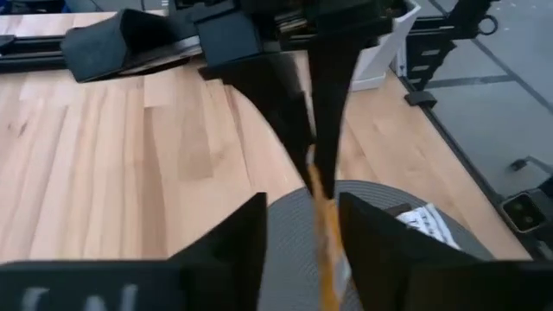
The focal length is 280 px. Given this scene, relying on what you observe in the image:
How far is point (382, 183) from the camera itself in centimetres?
40.3

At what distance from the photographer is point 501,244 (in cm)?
36.5

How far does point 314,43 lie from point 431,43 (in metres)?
0.68

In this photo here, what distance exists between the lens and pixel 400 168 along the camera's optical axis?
422 mm

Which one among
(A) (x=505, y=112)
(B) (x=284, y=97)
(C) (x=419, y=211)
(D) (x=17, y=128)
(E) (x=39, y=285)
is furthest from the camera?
(A) (x=505, y=112)

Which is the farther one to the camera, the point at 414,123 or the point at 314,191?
the point at 414,123

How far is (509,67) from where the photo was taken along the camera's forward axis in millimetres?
2140

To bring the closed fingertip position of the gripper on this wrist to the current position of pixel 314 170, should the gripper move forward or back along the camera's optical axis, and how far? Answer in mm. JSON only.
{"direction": "forward", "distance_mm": 19}

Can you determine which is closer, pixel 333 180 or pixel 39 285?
pixel 39 285

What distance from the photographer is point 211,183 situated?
0.38 meters

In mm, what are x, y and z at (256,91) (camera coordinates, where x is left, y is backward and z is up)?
(9, -114, 27)

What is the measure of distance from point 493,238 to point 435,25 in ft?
1.68

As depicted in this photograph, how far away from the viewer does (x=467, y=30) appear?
0.66m

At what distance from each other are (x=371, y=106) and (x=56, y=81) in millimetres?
540

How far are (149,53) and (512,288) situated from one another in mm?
139

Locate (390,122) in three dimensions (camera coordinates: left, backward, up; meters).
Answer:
(-0.192, -0.478, 0.062)

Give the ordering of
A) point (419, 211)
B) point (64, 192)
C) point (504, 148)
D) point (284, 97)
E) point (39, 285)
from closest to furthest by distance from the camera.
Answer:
point (39, 285)
point (284, 97)
point (419, 211)
point (64, 192)
point (504, 148)

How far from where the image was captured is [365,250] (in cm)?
7.9

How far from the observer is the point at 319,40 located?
9.9 cm

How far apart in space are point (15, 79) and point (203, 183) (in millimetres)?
378

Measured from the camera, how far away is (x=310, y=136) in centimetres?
13.1

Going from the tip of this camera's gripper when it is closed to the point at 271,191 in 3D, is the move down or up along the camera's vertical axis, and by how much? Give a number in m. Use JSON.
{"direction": "down", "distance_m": 0.026}

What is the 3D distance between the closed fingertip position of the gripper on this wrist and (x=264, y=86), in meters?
0.05

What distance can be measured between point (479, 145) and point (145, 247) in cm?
188.2

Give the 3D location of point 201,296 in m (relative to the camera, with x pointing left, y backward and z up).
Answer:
(0.011, -0.040, -0.020)

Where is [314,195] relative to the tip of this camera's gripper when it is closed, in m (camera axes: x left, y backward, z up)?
(-0.007, -0.024, 0.001)

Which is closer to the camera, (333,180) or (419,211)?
(333,180)
